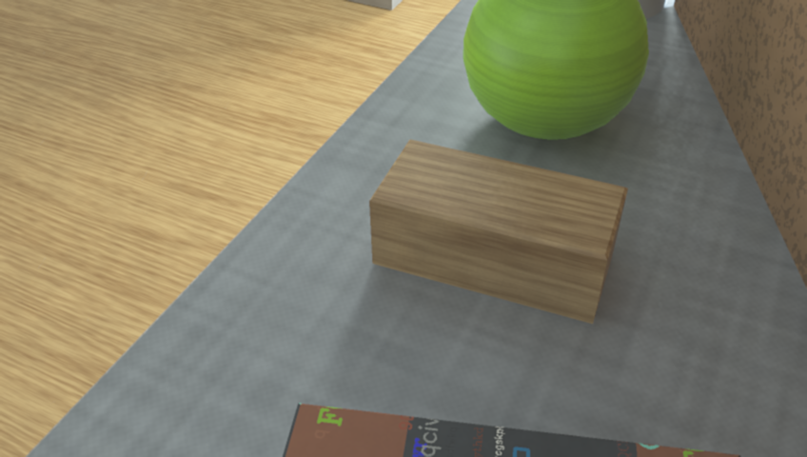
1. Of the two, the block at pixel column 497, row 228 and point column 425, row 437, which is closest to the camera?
point column 425, row 437
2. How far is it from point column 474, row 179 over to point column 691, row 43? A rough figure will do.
6 in
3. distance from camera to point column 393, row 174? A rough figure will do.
9 in
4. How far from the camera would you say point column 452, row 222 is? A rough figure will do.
8 in
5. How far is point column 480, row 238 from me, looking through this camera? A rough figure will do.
8 in
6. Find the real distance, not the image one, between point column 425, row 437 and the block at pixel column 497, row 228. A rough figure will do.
3 in
